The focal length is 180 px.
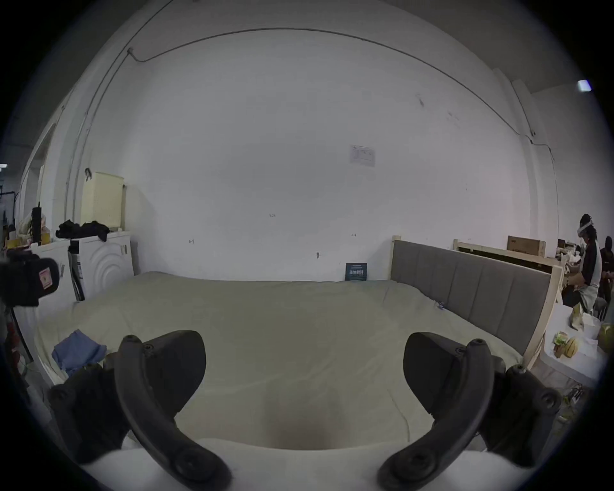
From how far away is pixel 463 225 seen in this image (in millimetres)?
1459

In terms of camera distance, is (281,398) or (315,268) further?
(315,268)

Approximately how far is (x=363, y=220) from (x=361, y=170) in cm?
38.8

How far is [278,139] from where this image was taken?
47.41 inches

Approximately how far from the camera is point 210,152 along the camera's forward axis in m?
1.157

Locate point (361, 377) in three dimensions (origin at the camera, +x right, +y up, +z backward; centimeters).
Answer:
(15.1, -36.5, -40.6)

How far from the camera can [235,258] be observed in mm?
1265

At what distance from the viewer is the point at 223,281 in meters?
1.153

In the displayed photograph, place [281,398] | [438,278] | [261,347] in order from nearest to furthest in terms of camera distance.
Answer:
1. [281,398]
2. [261,347]
3. [438,278]

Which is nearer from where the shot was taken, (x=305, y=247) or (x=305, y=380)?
(x=305, y=380)

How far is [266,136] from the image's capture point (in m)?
1.191

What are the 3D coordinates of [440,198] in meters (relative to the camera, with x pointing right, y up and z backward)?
(1.279, 0.449, -1.397)

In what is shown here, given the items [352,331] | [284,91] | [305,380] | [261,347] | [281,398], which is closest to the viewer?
[281,398]

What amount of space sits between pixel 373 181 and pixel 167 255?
5.805 ft

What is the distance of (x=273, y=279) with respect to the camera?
1.309 m

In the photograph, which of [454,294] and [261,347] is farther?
[454,294]

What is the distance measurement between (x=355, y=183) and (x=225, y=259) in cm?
113.3

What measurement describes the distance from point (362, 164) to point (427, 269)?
2.986ft

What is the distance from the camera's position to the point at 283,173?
1240 millimetres

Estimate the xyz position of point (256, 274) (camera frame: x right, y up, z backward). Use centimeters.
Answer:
(-36.8, -21.2, -129.2)

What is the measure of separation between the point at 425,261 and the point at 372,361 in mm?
717

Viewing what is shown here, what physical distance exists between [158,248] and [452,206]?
274.5 cm

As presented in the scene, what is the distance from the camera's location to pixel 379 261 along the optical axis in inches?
54.72
